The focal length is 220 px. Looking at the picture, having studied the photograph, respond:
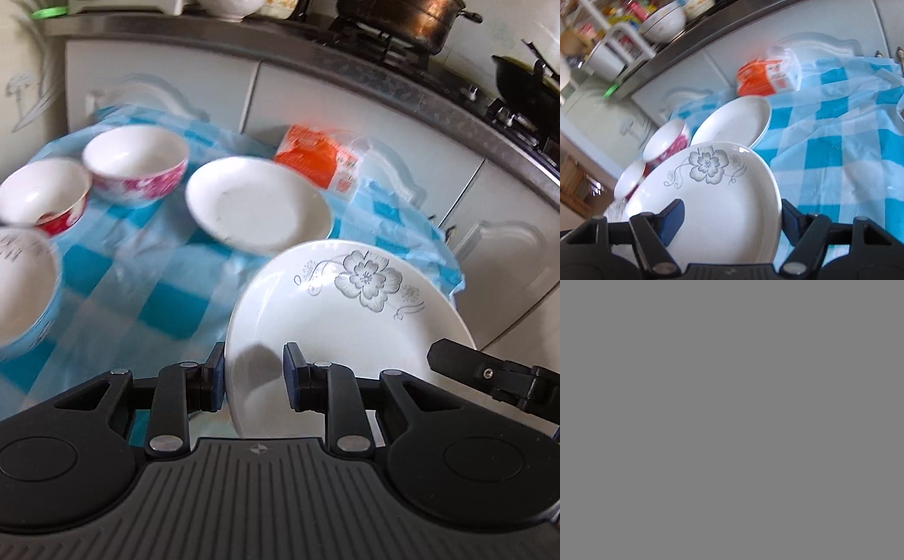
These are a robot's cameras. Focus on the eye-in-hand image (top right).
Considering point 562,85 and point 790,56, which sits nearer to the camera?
point 790,56

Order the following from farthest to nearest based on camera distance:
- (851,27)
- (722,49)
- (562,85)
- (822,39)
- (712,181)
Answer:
(562,85)
(722,49)
(822,39)
(851,27)
(712,181)

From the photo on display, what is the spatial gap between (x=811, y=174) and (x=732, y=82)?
1.218 ft

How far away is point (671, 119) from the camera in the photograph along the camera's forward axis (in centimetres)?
70.0

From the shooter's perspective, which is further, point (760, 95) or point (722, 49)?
point (722, 49)

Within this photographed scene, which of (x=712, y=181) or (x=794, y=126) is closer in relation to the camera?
(x=712, y=181)

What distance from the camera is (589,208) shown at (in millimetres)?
2278

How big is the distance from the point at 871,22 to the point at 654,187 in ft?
1.53

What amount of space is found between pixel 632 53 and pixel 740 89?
391 mm

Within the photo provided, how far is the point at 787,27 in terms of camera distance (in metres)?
0.41

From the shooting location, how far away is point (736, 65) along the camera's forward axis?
0.53m

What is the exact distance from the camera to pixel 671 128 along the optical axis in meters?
0.54

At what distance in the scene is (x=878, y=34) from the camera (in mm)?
339

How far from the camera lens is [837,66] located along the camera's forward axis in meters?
0.41

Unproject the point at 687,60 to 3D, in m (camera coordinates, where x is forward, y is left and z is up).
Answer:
(0.566, 0.122, 0.217)

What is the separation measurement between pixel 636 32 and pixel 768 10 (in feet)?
1.26

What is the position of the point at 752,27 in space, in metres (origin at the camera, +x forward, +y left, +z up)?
(0.438, -0.044, 0.248)

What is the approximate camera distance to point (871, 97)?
29.8cm

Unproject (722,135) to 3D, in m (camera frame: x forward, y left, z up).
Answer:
(0.466, 0.019, 0.009)

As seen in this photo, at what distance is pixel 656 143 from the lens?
0.53 m

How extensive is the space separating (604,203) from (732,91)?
8.008 ft

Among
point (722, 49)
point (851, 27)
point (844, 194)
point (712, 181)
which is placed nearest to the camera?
point (712, 181)

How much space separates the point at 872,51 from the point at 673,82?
55.3 centimetres
